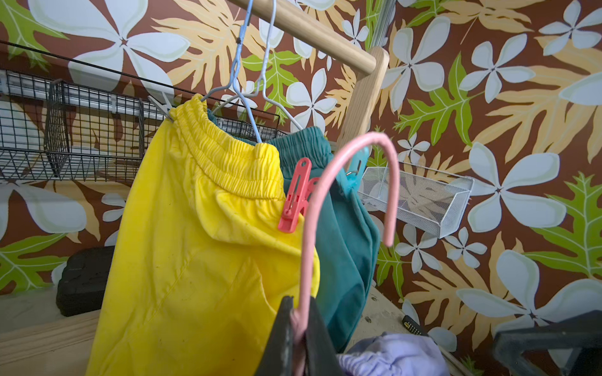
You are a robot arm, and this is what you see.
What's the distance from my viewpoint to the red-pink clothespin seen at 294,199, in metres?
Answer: 0.160
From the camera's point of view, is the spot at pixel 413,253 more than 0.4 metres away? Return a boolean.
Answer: True
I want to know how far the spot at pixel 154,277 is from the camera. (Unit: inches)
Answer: 10.7
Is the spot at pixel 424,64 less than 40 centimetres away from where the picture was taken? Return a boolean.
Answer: False
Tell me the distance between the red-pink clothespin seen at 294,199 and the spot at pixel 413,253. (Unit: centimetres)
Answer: 68.9
